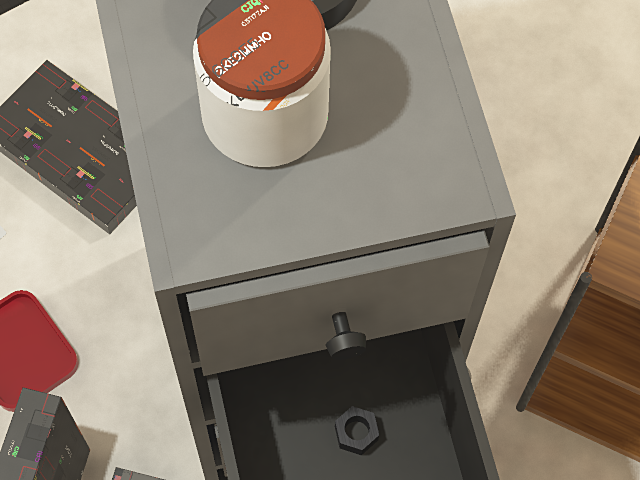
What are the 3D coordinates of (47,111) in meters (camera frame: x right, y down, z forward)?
(-0.308, -0.145, 1.557)

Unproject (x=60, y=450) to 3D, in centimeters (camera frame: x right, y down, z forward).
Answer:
(-24.5, 19.9, 130.1)

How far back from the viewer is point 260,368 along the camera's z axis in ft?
3.739

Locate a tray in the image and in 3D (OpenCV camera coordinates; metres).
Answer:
(30, 349), at (-0.309, 0.117, 1.470)

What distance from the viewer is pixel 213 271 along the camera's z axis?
856 mm

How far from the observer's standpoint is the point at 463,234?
912 mm

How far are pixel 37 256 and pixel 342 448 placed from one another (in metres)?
0.543

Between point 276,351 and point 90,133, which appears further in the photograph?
point 90,133

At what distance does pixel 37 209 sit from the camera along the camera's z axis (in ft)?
5.048

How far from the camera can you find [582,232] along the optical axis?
153.5 centimetres

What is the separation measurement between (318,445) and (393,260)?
0.287 meters

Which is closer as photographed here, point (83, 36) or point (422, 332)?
point (422, 332)

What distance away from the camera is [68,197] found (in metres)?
1.520

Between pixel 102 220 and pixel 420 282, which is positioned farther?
pixel 102 220

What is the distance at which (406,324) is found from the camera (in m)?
0.983

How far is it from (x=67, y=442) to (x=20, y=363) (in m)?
0.173

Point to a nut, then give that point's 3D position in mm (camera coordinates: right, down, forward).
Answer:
(356, 417), at (29, 143, 1112)

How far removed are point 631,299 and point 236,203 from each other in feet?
1.292

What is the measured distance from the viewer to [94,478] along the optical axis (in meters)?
1.418
